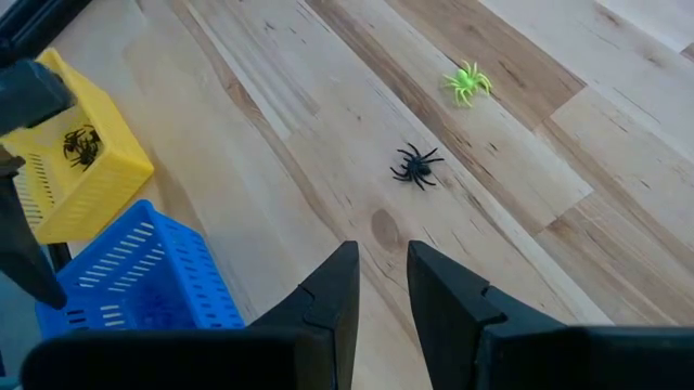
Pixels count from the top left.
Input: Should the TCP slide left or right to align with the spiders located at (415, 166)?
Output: right
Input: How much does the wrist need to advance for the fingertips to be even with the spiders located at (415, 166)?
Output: 13.2 cm
